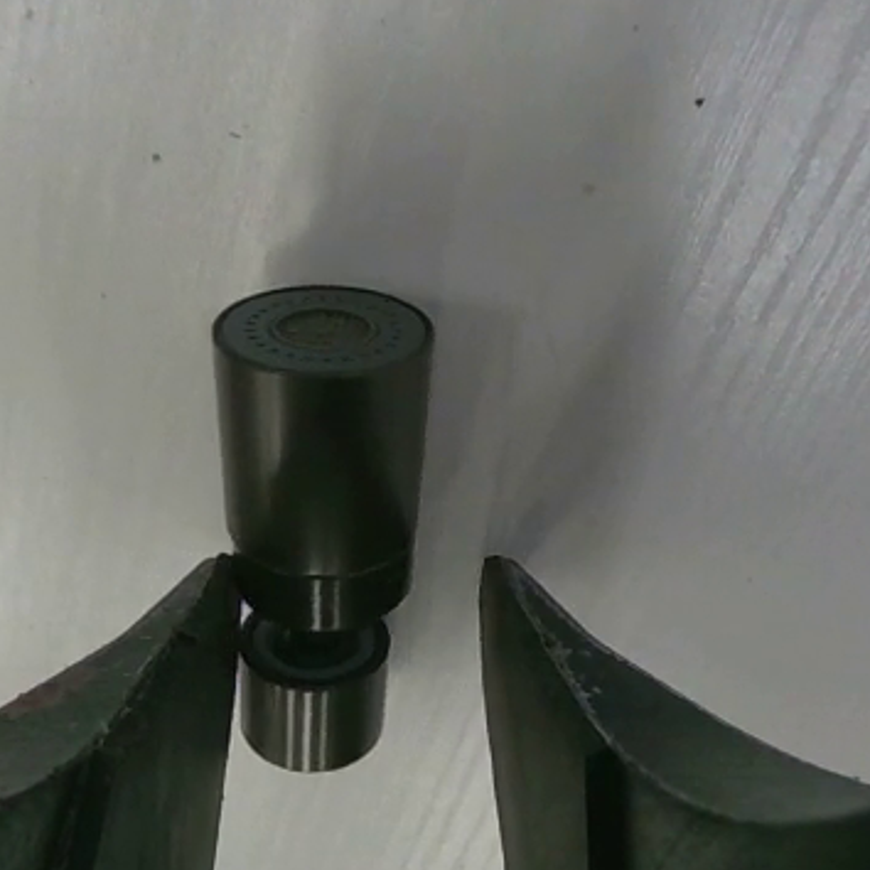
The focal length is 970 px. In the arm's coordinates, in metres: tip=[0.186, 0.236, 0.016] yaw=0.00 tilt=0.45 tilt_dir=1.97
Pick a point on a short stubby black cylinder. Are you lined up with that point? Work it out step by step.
Short stubby black cylinder: pixel (320, 364)
Where the gripper would land: (364, 576)
Gap right in the image ≈ -0.001 m
Gap up in the image ≈ 0.043 m
Image right, in the arm's axes = (cos(yaw), sin(yaw)) = (cos(0.00), sin(0.00)) = (1.000, 0.000)
Image up, in the arm's axes = (-sin(yaw), cos(yaw)) = (0.000, 1.000)
Move = gap right · image right + gap up · image up = -0.001 · (1.000, 0.000) + 0.043 · (0.000, 1.000) = (-0.001, 0.043) m
Goal = tip + move = (0.186, 0.236) + (-0.001, 0.043) = (0.185, 0.279) m
Length of the move = √((-0.001)² + 0.043²) = 0.043 m
Lined up (within 0.02 m)? 0.043 ≥ 0.02, so no
